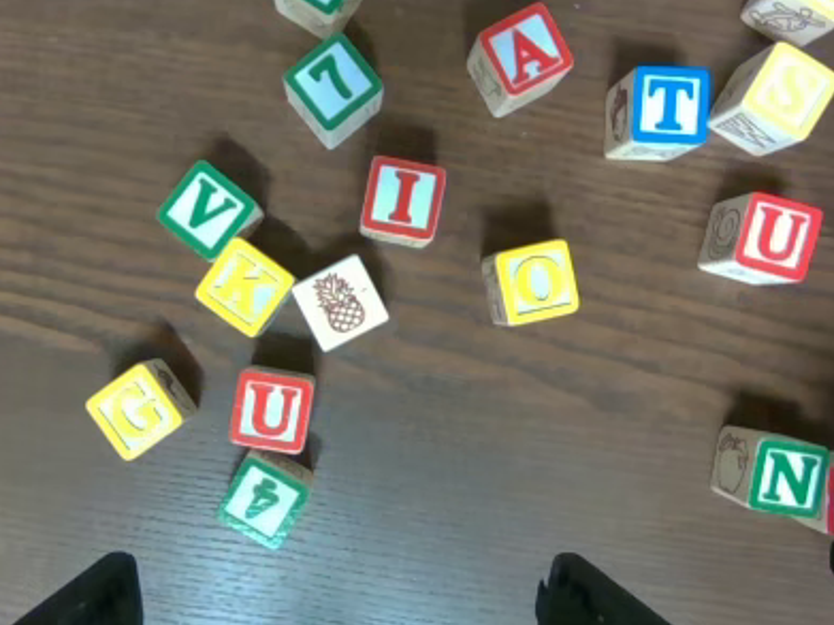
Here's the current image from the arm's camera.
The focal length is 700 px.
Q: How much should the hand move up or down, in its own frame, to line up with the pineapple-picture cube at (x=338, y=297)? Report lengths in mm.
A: 32 down
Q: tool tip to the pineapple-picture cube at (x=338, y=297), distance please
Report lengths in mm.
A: 191
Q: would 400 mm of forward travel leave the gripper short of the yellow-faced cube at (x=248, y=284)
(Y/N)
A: N.
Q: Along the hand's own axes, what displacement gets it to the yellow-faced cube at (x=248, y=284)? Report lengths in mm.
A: 35 left / 27 down / 190 forward
